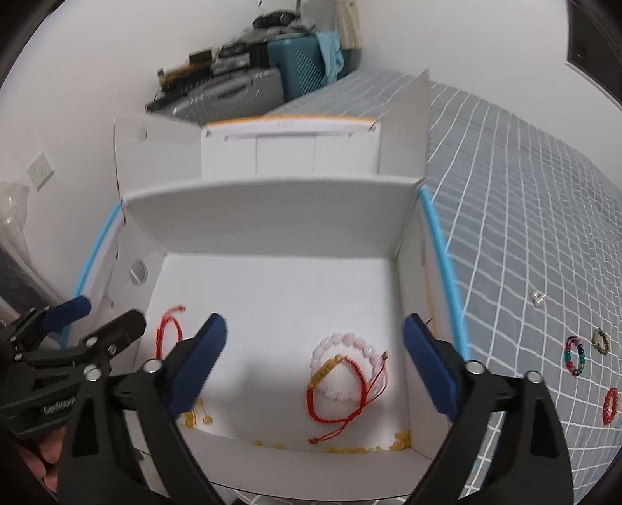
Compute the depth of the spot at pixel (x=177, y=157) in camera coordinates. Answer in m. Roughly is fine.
Roughly 0.33 metres from the viewpoint.

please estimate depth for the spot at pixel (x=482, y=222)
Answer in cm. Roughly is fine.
The camera is 33 centimetres from the spot at pixel (x=482, y=222).

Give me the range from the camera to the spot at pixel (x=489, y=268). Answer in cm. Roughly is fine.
It's roughly 27 centimetres from the lens.

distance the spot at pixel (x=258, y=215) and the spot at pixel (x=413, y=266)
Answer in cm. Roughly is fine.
Somewhere around 16 centimetres.

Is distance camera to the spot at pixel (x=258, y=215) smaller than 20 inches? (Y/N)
Y

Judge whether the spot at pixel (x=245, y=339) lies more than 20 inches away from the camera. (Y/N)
N

